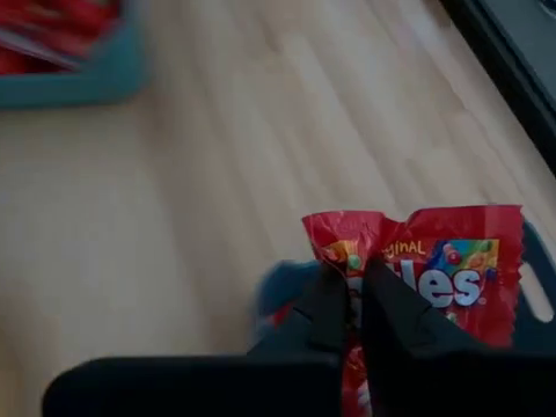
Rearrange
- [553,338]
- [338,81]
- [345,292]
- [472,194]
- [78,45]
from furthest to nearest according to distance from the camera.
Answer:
[338,81], [472,194], [78,45], [553,338], [345,292]

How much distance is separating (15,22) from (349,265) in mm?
230

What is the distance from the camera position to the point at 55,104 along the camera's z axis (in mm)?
252

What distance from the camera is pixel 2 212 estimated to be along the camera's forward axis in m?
0.23

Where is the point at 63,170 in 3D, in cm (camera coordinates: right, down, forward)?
(-13.0, -2.3, 23.8)

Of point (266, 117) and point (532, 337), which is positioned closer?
point (532, 337)

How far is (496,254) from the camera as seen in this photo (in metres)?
0.10

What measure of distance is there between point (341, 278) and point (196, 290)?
0.484ft

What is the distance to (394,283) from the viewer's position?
0.08 meters

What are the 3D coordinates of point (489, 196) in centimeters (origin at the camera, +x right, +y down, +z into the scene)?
(15.2, -0.9, 25.9)

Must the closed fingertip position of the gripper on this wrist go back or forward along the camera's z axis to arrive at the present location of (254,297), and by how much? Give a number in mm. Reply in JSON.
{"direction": "forward", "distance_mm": 114}

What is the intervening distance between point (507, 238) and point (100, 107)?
0.25 m

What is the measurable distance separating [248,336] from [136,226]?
0.09m

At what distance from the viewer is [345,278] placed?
9.1 centimetres

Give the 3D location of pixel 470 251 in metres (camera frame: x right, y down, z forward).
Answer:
(0.054, 0.012, 0.102)

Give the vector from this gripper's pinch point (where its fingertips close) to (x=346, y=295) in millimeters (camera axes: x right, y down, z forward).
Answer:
(-3, 1, -21)

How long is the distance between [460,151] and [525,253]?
103 mm

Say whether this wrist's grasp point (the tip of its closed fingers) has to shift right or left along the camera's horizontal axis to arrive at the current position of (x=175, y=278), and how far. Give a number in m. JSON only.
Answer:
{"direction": "left", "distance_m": 0.078}

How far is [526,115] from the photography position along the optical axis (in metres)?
0.28

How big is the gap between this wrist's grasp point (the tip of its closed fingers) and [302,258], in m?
0.12

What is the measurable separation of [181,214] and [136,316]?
0.06 metres

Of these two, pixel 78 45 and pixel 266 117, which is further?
pixel 266 117

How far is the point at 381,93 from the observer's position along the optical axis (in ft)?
0.92

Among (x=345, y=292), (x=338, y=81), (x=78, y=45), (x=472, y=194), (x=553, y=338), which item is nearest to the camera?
(x=345, y=292)

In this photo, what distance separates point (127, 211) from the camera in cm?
23.3

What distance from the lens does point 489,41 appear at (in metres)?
0.29

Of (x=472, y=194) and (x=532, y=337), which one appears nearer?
(x=532, y=337)
